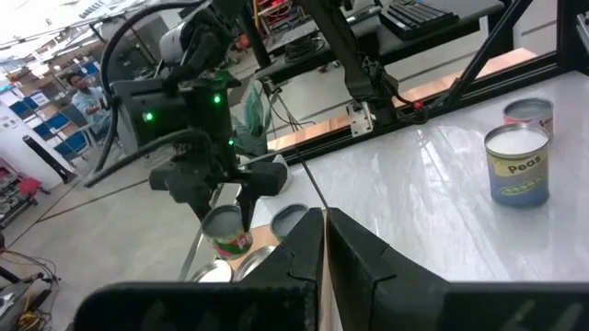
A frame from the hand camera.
The can at <516, 142>, length end to end? Answer: 11 cm.
Quick one: depth of the can at <516, 142>? Answer: 37 cm.
